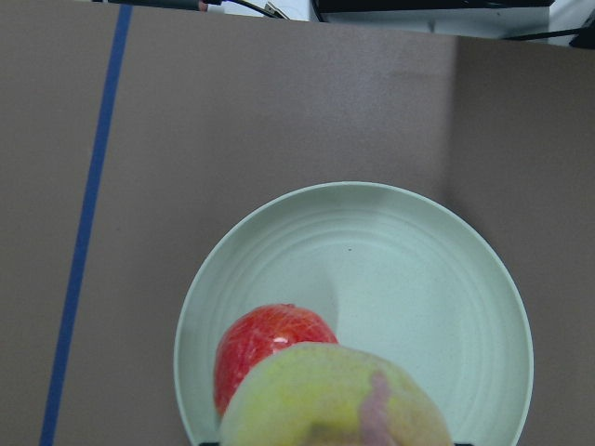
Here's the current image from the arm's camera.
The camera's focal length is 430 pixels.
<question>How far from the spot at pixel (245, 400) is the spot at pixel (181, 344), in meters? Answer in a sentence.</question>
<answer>The spot at pixel (181, 344) and the spot at pixel (245, 400) sit about 0.121 meters from each other.</answer>
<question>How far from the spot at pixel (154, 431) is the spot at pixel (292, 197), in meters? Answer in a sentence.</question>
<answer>The spot at pixel (292, 197) and the spot at pixel (154, 431) sit about 0.176 meters from each other.</answer>
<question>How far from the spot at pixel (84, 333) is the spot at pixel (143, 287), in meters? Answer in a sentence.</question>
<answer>The spot at pixel (143, 287) and the spot at pixel (84, 333) sit about 0.048 meters from each other.</answer>
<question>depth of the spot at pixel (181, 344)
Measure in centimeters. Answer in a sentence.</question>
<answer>The spot at pixel (181, 344) lies at roughly 28.0 centimeters from the camera.</answer>
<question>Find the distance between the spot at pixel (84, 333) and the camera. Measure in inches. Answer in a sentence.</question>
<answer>The distance between the lens and the spot at pixel (84, 333) is 11.1 inches.</answer>
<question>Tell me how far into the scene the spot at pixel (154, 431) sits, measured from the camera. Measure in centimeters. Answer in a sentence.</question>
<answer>The spot at pixel (154, 431) is at a depth of 27.7 centimeters.</answer>
